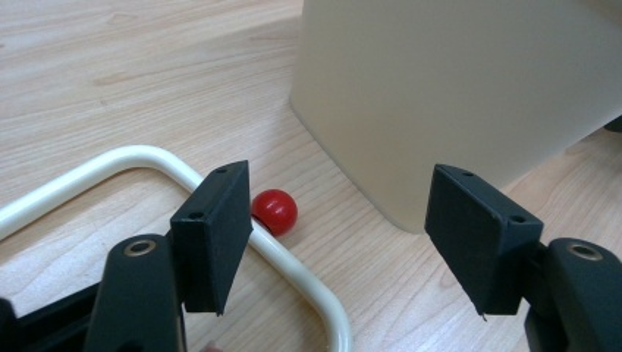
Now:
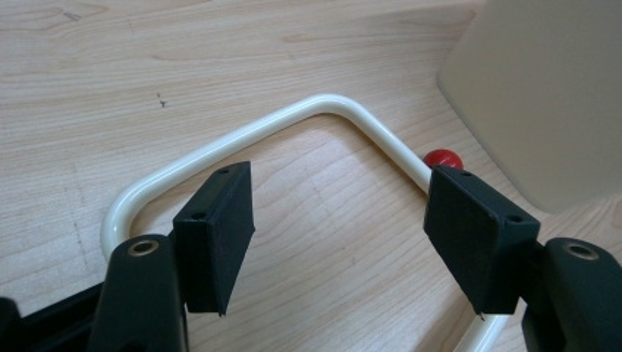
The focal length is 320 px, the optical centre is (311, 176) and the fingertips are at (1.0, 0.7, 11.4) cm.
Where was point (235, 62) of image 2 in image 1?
[23, 121]
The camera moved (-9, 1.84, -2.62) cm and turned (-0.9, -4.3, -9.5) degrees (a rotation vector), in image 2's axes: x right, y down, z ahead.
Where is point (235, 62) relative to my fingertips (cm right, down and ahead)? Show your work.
Match in image 1: (23, 121)
Lens distortion: small
With the camera's turn undone = (23, 121) rotated by (0.9, 4.3, 9.5) degrees = (75, 77)
Shift in x = 75 − 235 = -160 px
Pixels from centre = 75 − 311 = -236 px
Depth = (focal length × move right − pixels from centre × move ahead) / shift = (320 × (-9) − (-236) × (-2.62)) / (-160) = (-2880 − 618.32) / (-160) = -3498.32 / (-160) = 21.9 cm
Right of the camera = (x − centre x) × depth / focal length = (235 − 311) × 21.9 / 320 = -5.2 cm
Down from the camera = (y − centre y) × depth / focal length = (62 − 176) × 21.9 / 320 = -7.8 cm
Offset = (right, down, depth) − fingertips = (-5.2, -7.8, 21.9) − (1.0, 0.7, 11.4) = (-6.2, -8.5, 10.5) cm
If I closed now, would that point be between the fingertips? no
